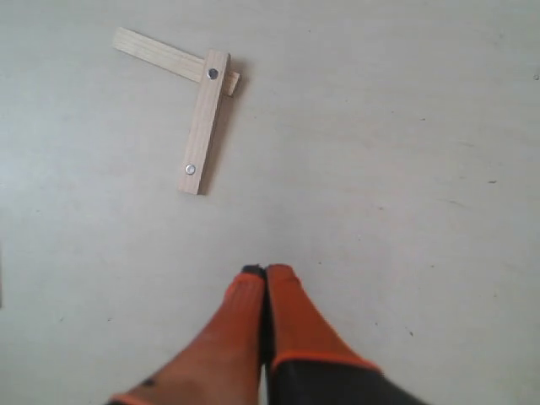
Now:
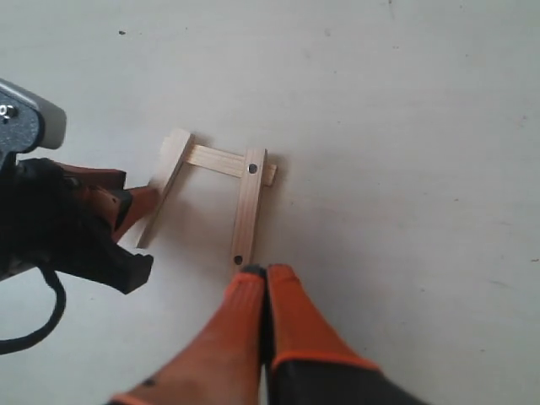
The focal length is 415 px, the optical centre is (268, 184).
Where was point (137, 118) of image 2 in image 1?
[84, 4]
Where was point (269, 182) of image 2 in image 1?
[230, 91]
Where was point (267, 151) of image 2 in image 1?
[230, 56]
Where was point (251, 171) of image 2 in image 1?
[210, 77]
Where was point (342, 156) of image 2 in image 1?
[311, 69]
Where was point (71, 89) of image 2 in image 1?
out of view
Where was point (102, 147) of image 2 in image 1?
[42, 33]
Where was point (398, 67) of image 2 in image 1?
out of view
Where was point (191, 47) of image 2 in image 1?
out of view
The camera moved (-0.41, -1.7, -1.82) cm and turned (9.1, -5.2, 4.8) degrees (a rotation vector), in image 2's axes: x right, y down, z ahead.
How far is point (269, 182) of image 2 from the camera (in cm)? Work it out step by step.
In image 1: (230, 91)
Lens distortion: small
With the camera's turn undone = (230, 91) rotated by (-9.1, 5.2, -4.8) degrees = (264, 160)
Parallax in y = 160 - 182 = -22 px
Pixels from centre = 160 - 184 = -24 px
Depth = (focal length * move down - pixels from centre * move ahead) / parallax = (415 * (-1.7) - (-24) * (-1.82)) / (-22) = (-705.5 - 43.68) / (-22) = -749.18 / (-22) = 34.1 cm
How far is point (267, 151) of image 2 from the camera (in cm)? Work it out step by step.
In image 1: (230, 56)
Lens distortion: small
With the camera's turn undone = (230, 56) rotated by (-9.1, 5.2, -4.8) degrees = (261, 128)
Parallax in y = 128 - 151 = -23 px
Pixels from centre = 128 - 184 = -56 px
Depth = (focal length * move down - pixels from centre * move ahead) / parallax = (415 * (-1.7) - (-56) * (-1.82)) / (-23) = (-705.5 - 101.92) / (-23) = -807.42 / (-23) = 35.1 cm
